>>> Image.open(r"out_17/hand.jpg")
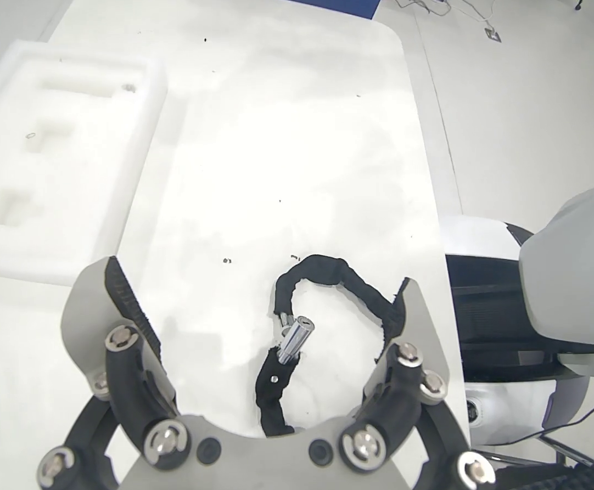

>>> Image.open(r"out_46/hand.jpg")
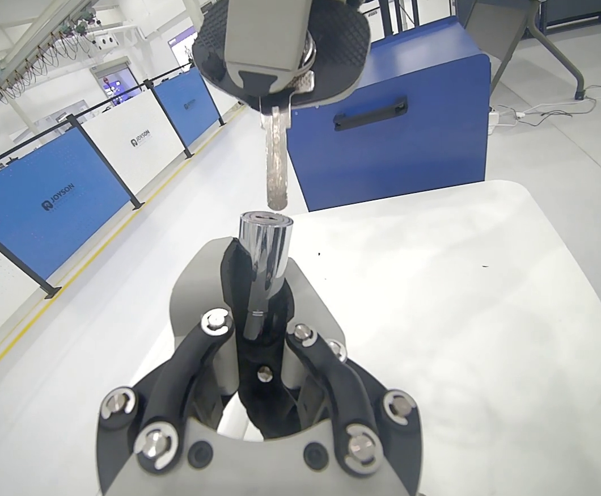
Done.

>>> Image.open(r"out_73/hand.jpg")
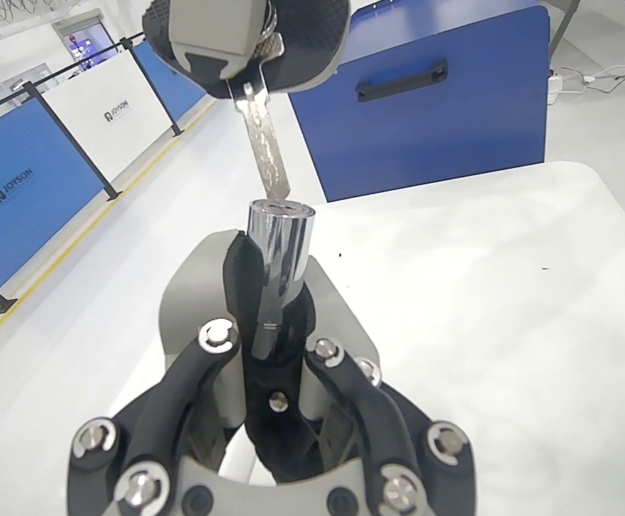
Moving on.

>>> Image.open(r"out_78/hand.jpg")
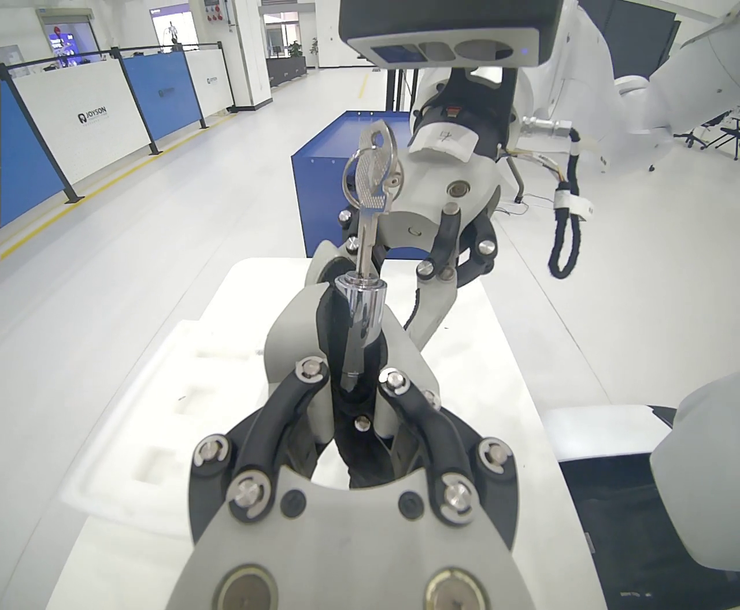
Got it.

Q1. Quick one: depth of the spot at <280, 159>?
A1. 319.5 centimetres

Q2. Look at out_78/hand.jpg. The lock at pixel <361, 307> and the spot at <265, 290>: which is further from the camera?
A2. the spot at <265, 290>

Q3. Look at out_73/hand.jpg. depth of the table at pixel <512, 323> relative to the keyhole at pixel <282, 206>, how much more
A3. 26.3 centimetres

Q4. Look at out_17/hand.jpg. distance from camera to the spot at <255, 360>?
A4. 26.2 centimetres

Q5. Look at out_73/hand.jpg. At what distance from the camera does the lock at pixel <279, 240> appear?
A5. 10.9 centimetres

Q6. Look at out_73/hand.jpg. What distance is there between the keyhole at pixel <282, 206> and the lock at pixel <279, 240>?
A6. 1.4 centimetres

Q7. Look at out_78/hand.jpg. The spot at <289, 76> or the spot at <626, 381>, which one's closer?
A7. the spot at <626, 381>

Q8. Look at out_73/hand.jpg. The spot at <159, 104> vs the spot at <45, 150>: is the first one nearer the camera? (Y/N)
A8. N

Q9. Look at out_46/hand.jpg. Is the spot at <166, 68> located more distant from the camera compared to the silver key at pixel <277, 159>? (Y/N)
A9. Y

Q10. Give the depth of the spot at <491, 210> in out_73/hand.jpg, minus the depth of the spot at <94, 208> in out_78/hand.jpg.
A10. -193.7 centimetres

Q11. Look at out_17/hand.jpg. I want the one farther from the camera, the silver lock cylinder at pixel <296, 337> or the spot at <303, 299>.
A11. the spot at <303, 299>

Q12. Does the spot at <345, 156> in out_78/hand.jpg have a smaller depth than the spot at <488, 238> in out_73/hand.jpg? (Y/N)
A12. N

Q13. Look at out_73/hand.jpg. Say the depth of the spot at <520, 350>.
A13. 35.4 centimetres

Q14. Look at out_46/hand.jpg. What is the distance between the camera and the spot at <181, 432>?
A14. 5.7 centimetres

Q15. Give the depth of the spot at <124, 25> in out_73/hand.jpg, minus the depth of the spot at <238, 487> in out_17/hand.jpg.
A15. 505.3 centimetres

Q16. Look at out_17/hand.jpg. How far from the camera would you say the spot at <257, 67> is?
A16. 42.8 centimetres

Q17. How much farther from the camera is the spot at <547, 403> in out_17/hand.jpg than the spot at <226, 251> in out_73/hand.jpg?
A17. 50.9 centimetres

